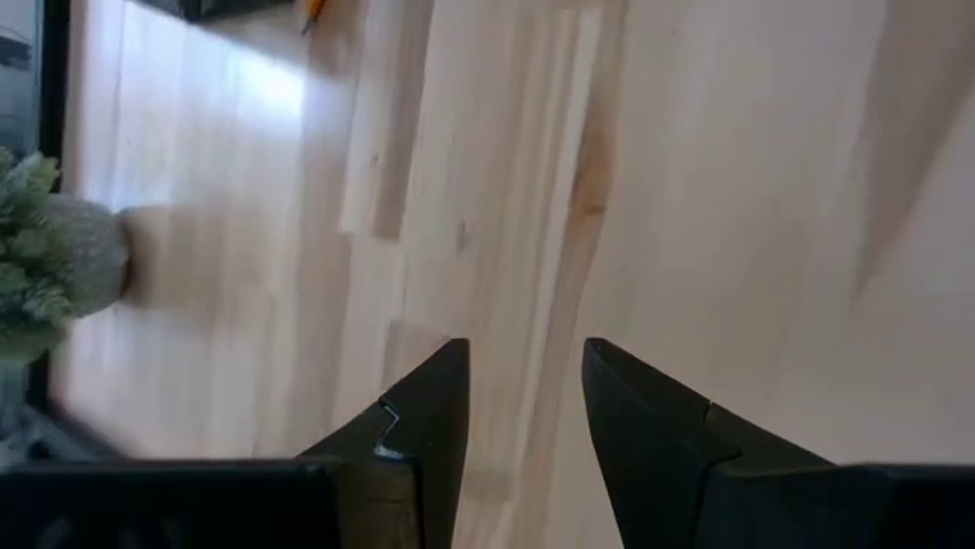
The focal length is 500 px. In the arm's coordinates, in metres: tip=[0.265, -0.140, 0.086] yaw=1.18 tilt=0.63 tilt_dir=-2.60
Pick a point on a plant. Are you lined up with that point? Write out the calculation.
Plant: pixel (35, 253)
Where the gripper would land if lowered straight down: (640, 329)
Gap right in the picture ~ -0.359 m
Gap up in the picture ~ 0.036 m
Picture right, in the arm's axes = (cos(yaw), sin(yaw)) = (cos(1.18), sin(1.18)) = (0.381, 0.925)
Picture up, in the arm's axes = (-sin(yaw), cos(yaw)) = (-0.925, 0.381)
Move = gap right * picture right + gap up * picture up = -0.359 * (0.381, 0.925) + 0.036 * (-0.925, 0.381) = (-0.170, -0.318) m
Goal = tip + move = (0.265, -0.140) + (-0.170, -0.318) = (0.095, -0.458) m
Length of the move = sqrt((-0.170)**2 + (-0.318)**2) = 0.361 m
Lined up (within 0.02 m)? 0.361 >= 0.02, so no
